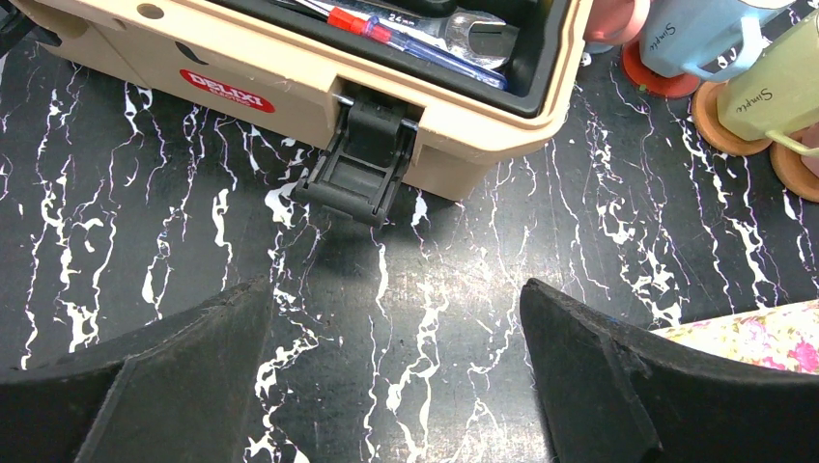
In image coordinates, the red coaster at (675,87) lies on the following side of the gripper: right.
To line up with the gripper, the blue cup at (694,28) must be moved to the left in this image.
